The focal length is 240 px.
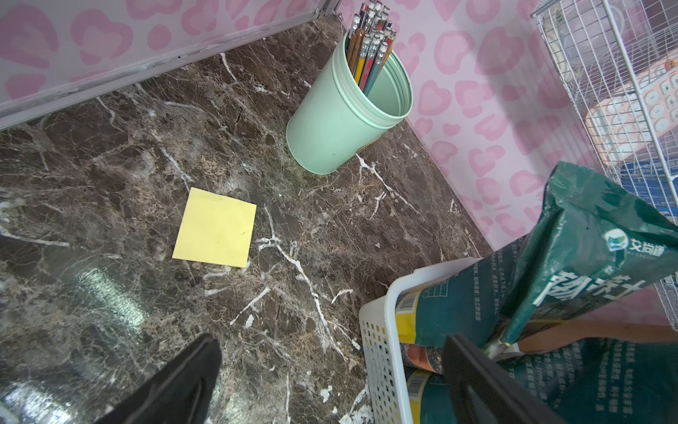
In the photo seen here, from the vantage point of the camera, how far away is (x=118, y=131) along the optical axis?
259 mm

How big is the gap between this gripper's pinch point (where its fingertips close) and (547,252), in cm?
17.2

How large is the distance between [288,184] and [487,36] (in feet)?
1.409

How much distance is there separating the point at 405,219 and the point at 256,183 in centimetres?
29.6

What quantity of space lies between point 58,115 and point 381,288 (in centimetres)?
44.4

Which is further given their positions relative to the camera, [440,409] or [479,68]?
[479,68]

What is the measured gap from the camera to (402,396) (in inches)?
9.31

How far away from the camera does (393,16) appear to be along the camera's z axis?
481 millimetres

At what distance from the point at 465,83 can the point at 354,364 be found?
524 mm

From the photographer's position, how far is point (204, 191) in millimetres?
282

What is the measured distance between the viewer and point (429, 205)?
1.732 feet

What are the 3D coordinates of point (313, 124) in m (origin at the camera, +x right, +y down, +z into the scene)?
(-0.024, -0.107, 0.311)

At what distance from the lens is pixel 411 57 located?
1.650ft

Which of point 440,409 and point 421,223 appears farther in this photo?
point 421,223

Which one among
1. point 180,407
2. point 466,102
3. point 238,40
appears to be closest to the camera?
point 180,407

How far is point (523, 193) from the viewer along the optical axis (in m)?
0.535

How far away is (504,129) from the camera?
0.485m

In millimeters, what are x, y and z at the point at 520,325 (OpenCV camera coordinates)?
(153, 86, 191)

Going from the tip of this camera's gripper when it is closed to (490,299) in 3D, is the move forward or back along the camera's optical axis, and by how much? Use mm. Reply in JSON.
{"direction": "forward", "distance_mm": 134}

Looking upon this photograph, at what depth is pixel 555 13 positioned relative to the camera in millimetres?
261

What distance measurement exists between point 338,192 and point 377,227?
9.4 cm

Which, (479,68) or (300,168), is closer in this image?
(300,168)

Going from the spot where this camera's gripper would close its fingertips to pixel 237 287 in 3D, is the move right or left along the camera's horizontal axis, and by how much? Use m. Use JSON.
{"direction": "left", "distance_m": 0.111}

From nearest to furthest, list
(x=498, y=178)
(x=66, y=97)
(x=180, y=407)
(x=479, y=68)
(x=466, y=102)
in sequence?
(x=180, y=407), (x=66, y=97), (x=479, y=68), (x=466, y=102), (x=498, y=178)

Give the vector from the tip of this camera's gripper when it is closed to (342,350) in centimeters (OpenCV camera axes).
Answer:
(1.6, 13.2, 23.8)

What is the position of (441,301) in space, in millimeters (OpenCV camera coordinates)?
(123, 94, 265)

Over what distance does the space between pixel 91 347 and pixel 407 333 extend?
1.023 ft
